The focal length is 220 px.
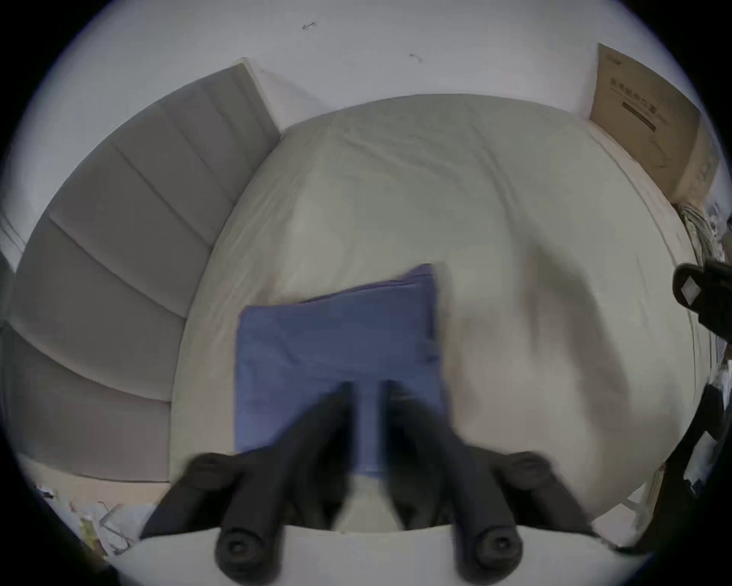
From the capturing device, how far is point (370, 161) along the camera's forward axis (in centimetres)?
37.5

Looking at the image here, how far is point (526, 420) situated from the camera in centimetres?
14.4

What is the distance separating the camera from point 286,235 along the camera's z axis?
32.5 centimetres

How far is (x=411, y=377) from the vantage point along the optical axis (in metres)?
0.178

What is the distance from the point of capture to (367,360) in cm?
17.1

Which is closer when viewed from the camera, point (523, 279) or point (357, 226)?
point (523, 279)

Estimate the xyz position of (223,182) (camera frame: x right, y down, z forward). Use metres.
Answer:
(-0.347, -0.273, 0.408)

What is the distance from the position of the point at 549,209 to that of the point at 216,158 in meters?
0.688

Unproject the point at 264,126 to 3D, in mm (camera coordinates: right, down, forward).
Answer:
(-359, -587, 556)

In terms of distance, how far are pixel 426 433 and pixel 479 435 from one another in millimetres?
145

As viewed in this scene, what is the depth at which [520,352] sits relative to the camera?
0.572 ft

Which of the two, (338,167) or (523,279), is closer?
(523,279)

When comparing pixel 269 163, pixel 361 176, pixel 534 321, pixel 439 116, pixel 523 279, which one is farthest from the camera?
pixel 269 163

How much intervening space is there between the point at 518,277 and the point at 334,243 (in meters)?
0.239

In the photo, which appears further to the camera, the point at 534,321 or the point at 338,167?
the point at 338,167

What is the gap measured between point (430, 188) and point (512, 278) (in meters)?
0.184

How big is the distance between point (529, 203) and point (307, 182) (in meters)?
0.403

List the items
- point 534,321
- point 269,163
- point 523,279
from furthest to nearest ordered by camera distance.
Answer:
point 269,163
point 523,279
point 534,321

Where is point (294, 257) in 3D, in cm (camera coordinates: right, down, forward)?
(-10.2, -5.3, 29.8)

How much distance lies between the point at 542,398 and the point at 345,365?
19.4cm

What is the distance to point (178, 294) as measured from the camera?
0.304 metres

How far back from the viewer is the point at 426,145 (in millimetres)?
366

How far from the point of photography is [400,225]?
0.279 meters
